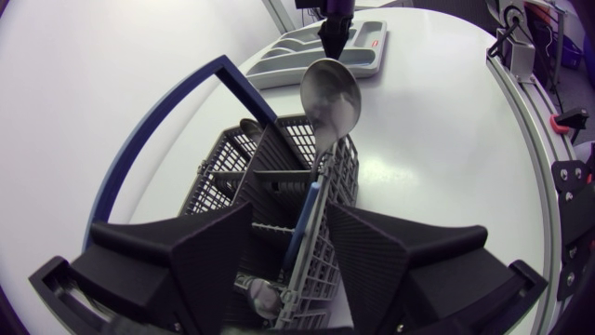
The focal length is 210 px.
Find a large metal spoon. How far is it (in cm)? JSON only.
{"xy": [329, 88], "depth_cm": 11.8}
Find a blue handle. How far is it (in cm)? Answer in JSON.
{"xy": [219, 68], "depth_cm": 15.5}
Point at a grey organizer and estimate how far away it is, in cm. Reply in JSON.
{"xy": [364, 42], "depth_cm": 47.9}
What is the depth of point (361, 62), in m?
0.425
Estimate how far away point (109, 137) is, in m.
0.459
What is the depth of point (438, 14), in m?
0.449
